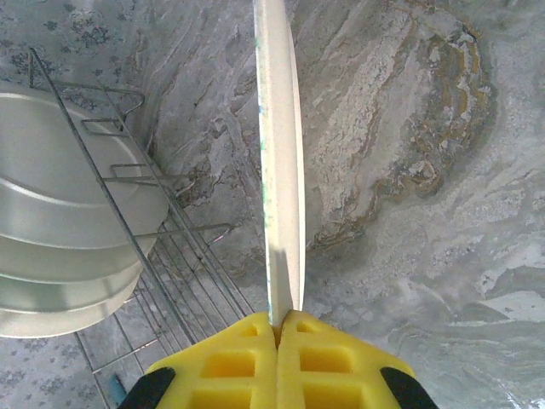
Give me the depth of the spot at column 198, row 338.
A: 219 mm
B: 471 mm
B
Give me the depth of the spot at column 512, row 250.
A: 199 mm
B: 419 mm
A
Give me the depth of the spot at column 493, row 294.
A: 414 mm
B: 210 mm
B
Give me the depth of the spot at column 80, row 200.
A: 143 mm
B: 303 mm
B
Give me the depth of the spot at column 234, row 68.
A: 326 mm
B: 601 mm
A
